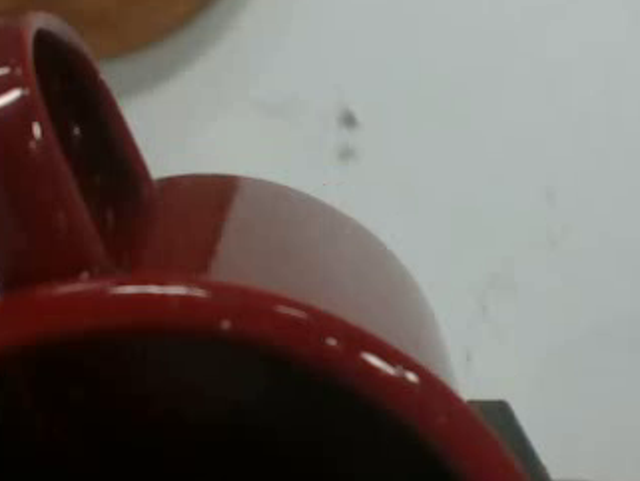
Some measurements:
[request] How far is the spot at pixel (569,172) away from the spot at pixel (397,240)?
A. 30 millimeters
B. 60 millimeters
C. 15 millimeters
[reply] B
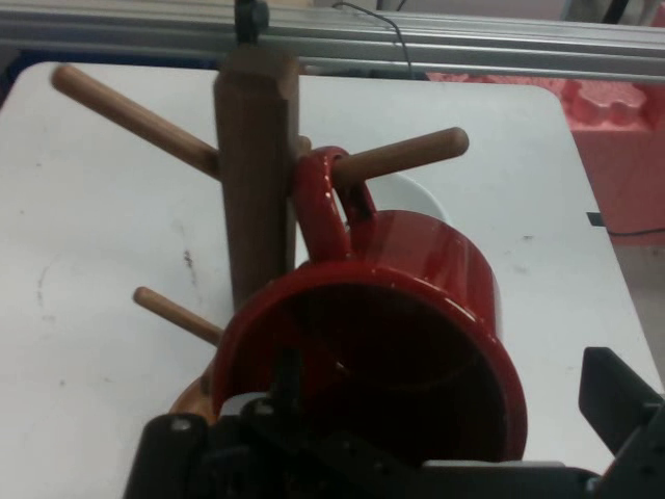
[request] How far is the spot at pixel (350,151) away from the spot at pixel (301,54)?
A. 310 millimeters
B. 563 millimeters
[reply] A
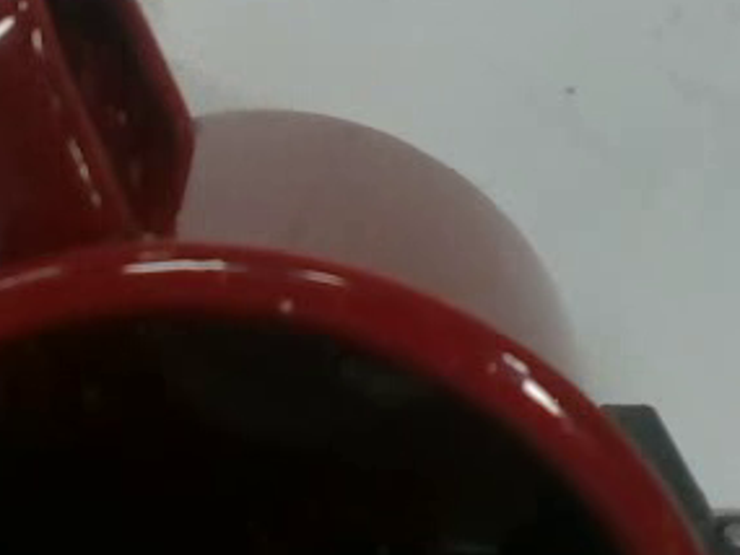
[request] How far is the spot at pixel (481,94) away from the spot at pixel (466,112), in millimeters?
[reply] 4 millimeters
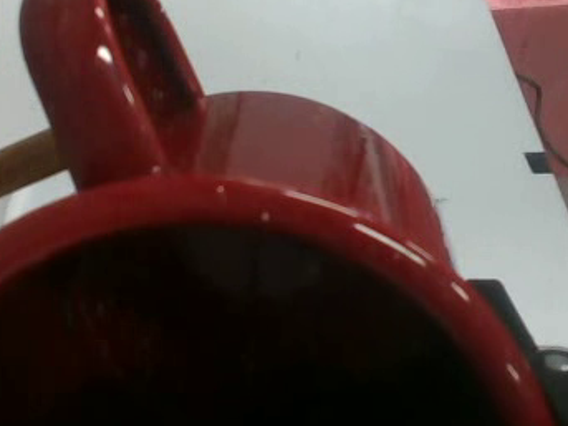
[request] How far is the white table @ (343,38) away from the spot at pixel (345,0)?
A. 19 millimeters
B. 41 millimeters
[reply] B
